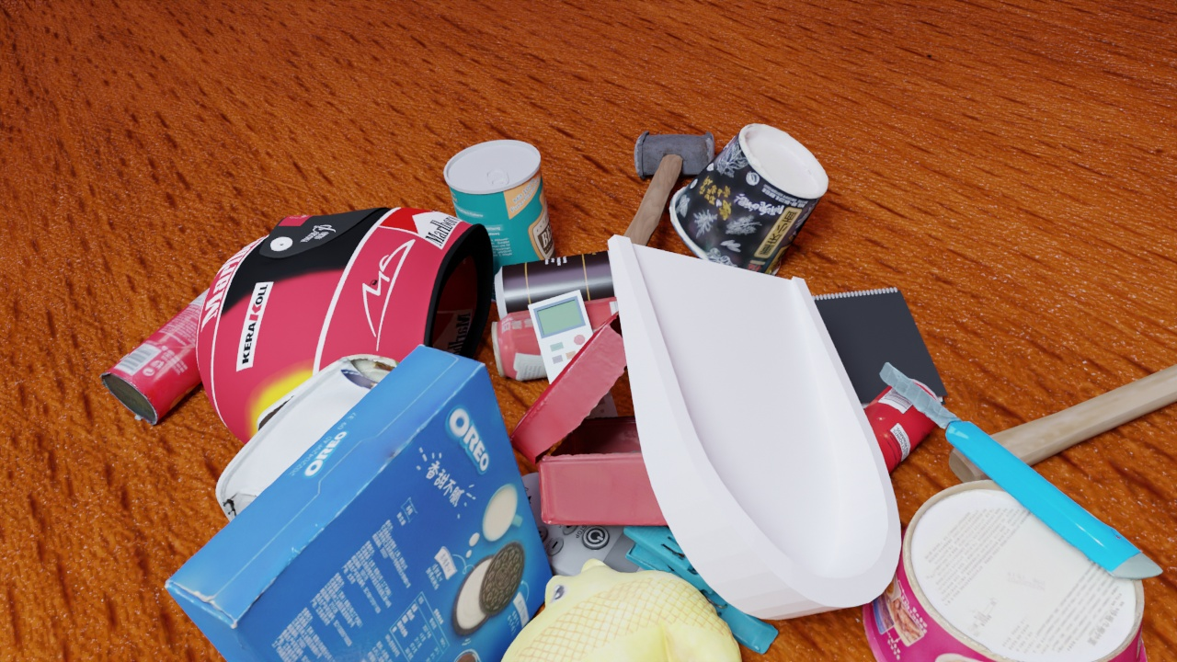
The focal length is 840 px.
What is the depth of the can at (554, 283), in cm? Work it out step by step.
Opposite edges: (495, 293), (610, 271)
Real size ≈ 12.0 cm
Apparent size = √((610 − 495)² + (293 − 271)²) = 117 px
Distance = focal length × real size / apparent size = 840 × 12.0 / 117 = 86.2 cm
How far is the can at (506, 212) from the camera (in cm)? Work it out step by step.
Opposite edges: (486, 141), (513, 264)
Real size ≈ 13.5 cm
Apparent size = √((513 − 486)² + (264 − 141)²) = 126 px
Distance = focal length × real size / apparent size = 840 × 13.5 / 126 = 90.0 cm
